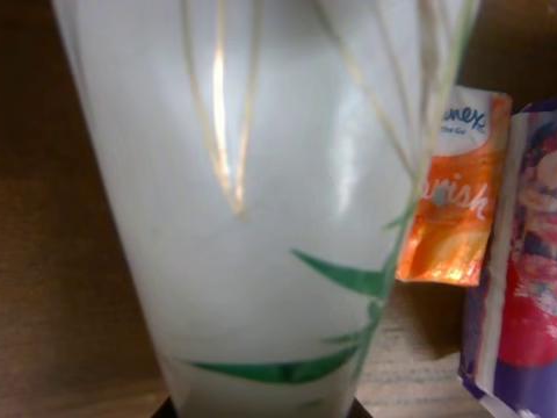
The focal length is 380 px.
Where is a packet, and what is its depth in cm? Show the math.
Position in the image: (441, 259)
Edges: (436, 281), (481, 90)
Span in the image = √((481 − 436)² + (281 − 90)²) = 196 px
Real span ≈ 7.1 cm
Distance from the camera = focal length × real span / span in the image = 380 × 7.1 / 196 = 13.8 cm
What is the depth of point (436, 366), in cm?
18.0
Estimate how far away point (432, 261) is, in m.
0.138
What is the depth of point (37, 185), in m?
0.130
